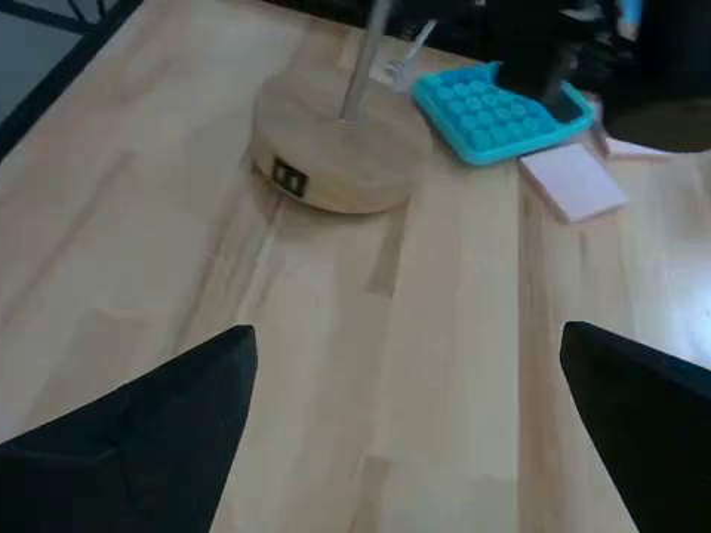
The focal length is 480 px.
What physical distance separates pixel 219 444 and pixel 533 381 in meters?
0.286

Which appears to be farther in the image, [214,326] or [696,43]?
[214,326]

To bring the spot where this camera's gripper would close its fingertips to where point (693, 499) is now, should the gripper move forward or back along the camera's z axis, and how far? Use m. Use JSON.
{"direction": "back", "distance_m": 0.042}

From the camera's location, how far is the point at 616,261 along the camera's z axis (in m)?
0.401

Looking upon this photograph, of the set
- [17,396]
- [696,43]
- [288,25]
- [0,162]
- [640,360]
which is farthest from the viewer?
[288,25]

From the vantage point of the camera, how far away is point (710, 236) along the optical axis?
0.437 meters

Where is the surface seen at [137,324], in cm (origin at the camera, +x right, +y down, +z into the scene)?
(-13.9, 3.7, 31.1)

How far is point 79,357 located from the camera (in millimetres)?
294

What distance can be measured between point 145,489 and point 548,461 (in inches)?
11.49

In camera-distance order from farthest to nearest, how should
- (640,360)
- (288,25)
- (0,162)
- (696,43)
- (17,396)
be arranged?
(288,25)
(0,162)
(17,396)
(696,43)
(640,360)

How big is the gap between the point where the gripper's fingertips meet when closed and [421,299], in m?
0.245

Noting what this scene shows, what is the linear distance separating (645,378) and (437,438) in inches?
9.34

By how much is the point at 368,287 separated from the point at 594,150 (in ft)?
0.998

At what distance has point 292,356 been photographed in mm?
313

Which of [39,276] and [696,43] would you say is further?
[39,276]

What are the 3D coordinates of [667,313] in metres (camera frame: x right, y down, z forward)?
(0.256, 0.038, 0.378)

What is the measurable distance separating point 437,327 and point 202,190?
0.209 m

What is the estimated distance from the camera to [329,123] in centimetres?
39.1

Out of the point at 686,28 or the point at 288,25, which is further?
the point at 288,25

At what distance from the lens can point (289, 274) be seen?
347 millimetres

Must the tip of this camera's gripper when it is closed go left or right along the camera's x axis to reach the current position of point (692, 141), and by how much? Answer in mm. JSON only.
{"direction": "right", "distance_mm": 131}

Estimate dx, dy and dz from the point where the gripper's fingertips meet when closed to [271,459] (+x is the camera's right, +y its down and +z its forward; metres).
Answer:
(-0.063, 0.092, 0.168)

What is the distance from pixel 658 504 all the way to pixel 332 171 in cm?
31.6

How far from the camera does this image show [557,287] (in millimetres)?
375

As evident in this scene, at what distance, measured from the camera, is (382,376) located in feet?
1.028

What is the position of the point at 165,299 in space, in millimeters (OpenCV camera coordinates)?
(-126, 22, 322)

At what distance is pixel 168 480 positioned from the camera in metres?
0.071
